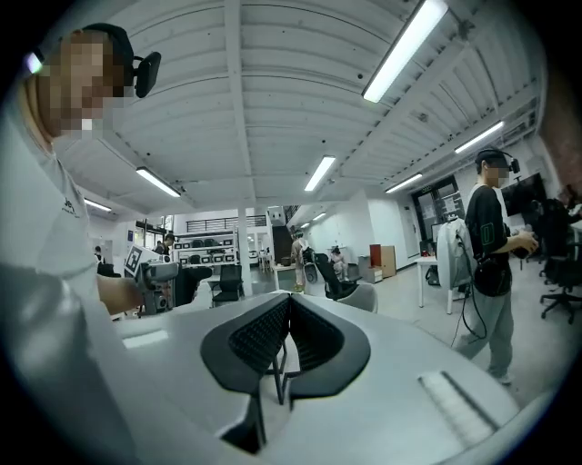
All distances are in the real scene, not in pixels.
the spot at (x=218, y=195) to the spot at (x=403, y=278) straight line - 569 centimetres
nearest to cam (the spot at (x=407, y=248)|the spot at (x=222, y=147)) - the spot at (x=222, y=147)
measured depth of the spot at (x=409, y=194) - 460 centimetres
